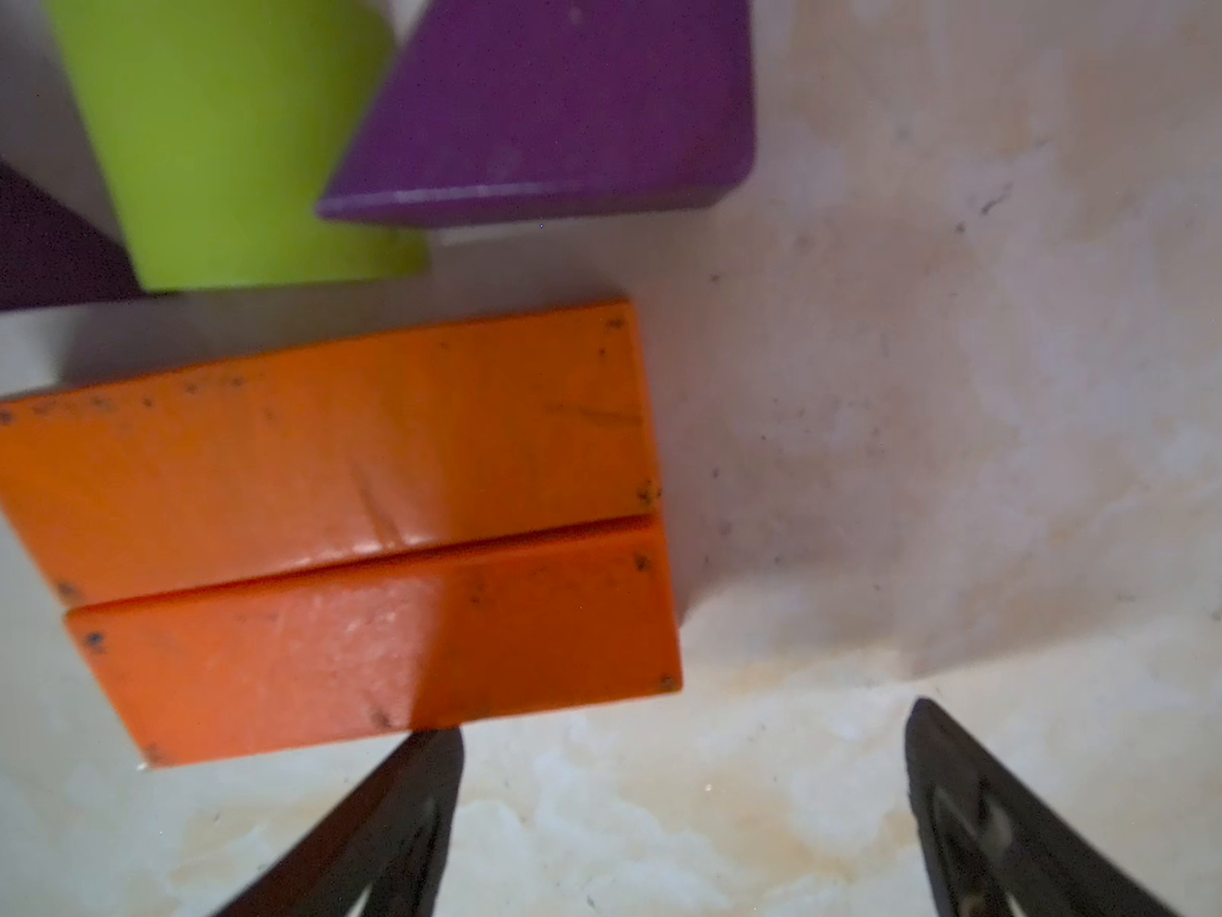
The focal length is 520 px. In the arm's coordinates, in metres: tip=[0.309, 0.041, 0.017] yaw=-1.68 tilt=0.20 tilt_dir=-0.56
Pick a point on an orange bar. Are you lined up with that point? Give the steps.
Orange bar: at (521, 625)
Going straight down, the gripper lands at: (669, 694)
Gap right in the picture ≈ -0.025 m
Gap up in the picture ≈ 0.028 m
Picture right, in the arm's axes = (cos(yaw), sin(yaw)) = (cos(-1.68), sin(-1.68)) = (-0.109, -0.994)
Picture up, in the arm's axes = (-sin(yaw), cos(yaw)) = (0.994, -0.109)
Move = gap right * picture right + gap up * picture up = -0.025 * (-0.109, -0.994) + 0.028 * (0.994, -0.109) = (0.031, 0.022) m
New position = tip + move = (0.309, 0.041) + (0.031, 0.022) = (0.340, 0.063) m
Length of the move = sqrt(0.031^2 + 0.022^2) = 0.038 m
Lined up (within 0.02 m)? 0.038 >= 0.02, so no
